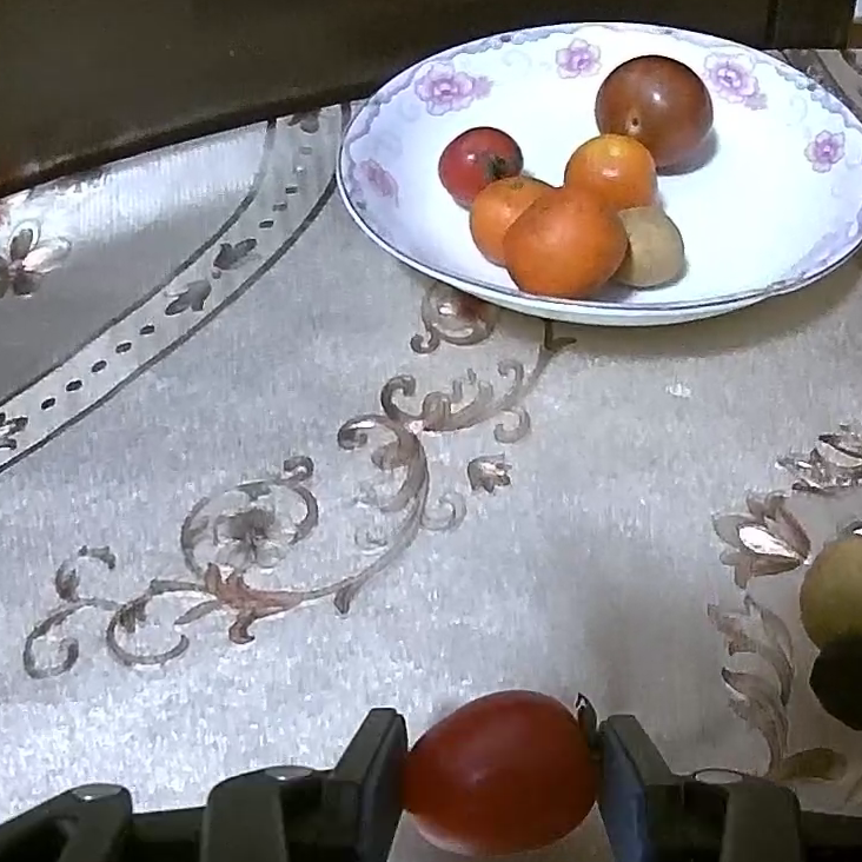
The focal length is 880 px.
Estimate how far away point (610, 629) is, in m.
0.203
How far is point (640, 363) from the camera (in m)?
0.250
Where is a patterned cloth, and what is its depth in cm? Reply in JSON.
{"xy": [283, 655], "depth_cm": 20.2}
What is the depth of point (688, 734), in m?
0.187
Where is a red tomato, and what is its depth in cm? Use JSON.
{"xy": [501, 775], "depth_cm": 13.5}
